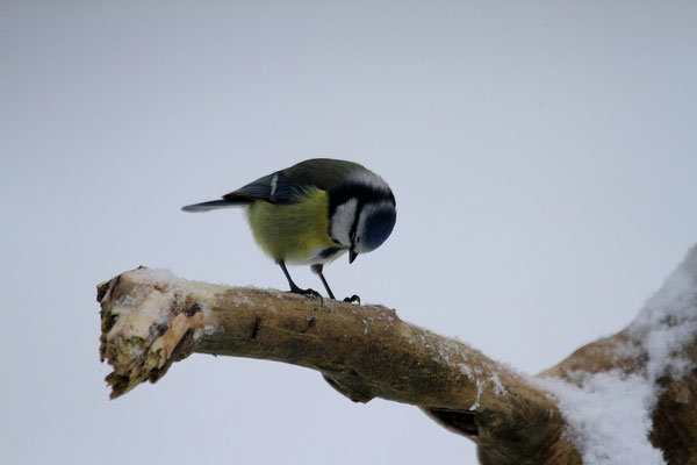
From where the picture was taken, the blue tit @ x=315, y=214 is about 46.2 centimeters away.
